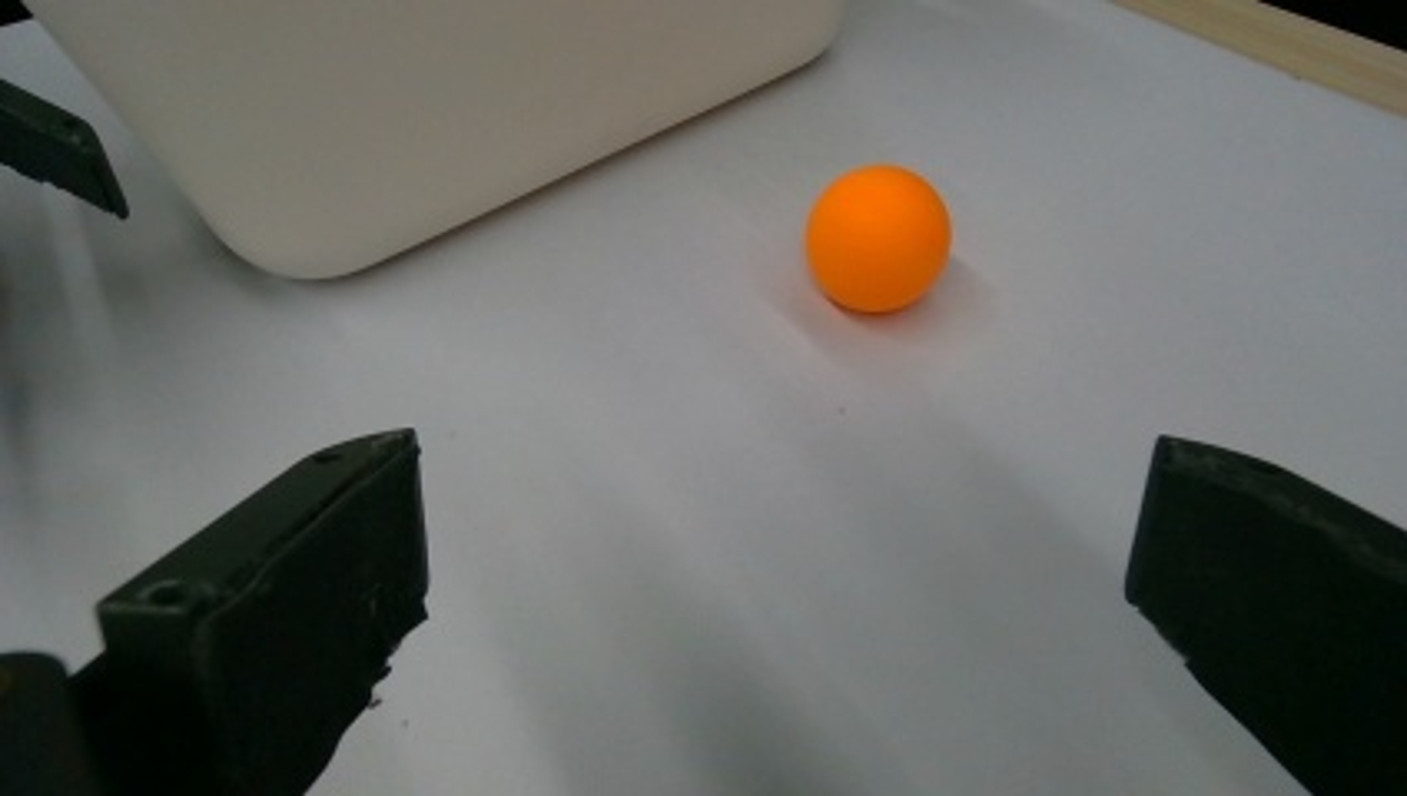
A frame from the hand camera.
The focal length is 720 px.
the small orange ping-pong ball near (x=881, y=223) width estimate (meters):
0.038
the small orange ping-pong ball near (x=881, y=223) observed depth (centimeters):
19.0
